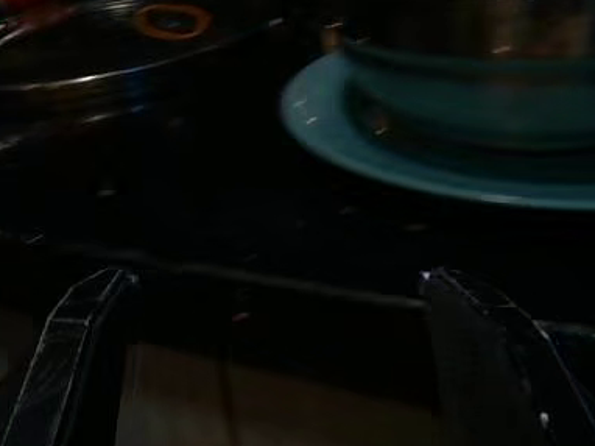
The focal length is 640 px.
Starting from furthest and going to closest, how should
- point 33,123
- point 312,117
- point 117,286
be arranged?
point 33,123, point 312,117, point 117,286

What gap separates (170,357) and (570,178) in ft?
0.604

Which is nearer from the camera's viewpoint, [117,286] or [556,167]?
[117,286]

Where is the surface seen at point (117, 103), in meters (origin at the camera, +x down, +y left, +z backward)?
(-0.075, 0.112, -0.390)

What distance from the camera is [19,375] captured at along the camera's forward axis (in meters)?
0.072

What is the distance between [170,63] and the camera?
39.4 cm

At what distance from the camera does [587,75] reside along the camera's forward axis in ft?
0.715

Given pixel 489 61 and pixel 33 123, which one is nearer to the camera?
pixel 489 61

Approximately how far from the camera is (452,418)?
98 mm

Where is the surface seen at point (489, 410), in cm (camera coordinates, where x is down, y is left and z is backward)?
(2.4, -2.4, -8.5)

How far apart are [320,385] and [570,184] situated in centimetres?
12.4

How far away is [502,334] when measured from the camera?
0.084 metres

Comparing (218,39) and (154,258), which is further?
(218,39)

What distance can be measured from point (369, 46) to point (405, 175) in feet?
0.177

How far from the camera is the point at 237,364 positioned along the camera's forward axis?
0.279 m

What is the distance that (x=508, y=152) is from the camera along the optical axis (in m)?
0.252

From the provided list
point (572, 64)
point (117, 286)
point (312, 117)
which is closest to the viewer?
point (117, 286)

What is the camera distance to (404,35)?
9.28 inches

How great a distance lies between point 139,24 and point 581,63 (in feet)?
1.047

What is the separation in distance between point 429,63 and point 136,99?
0.217m

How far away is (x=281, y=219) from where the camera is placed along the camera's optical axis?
259mm

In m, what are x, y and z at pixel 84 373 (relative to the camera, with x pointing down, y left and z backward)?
(0.018, 0.025, -0.074)

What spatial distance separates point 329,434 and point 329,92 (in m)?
0.159
